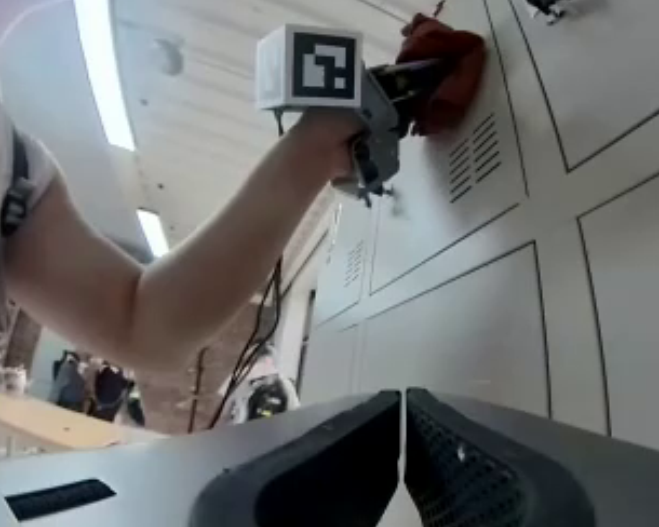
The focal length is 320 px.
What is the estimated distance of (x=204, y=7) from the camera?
4.548ft

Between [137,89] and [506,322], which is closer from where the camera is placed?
[506,322]

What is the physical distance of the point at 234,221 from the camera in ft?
0.970

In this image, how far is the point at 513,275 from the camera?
176 mm

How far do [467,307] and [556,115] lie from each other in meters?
0.143

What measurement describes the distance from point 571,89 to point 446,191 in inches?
5.56

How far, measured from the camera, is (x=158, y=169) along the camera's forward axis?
9.030 feet

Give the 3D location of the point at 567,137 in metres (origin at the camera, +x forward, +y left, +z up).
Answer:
(0.151, -0.138, 0.074)

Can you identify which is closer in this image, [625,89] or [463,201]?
[625,89]

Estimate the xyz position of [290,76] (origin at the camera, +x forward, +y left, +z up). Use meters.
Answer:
(0.234, 0.035, 0.144)

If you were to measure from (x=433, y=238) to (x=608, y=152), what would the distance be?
17.0 cm

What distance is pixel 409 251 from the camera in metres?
0.323

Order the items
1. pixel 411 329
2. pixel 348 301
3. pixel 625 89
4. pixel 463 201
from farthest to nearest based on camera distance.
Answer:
pixel 348 301
pixel 411 329
pixel 463 201
pixel 625 89

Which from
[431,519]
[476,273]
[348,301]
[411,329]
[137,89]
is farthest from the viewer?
[137,89]

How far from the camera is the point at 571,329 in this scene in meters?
0.129

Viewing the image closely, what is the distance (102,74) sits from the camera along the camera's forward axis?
1467 mm

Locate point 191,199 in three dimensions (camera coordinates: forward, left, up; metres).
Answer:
(3.141, 1.368, 0.602)

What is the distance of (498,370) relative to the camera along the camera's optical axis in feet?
0.558

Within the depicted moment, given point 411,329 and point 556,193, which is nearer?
point 556,193

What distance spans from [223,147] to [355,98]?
2.408 m

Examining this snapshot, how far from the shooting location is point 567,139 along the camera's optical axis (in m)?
0.151

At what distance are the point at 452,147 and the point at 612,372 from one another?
24.4 centimetres

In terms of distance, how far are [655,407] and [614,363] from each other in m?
0.025
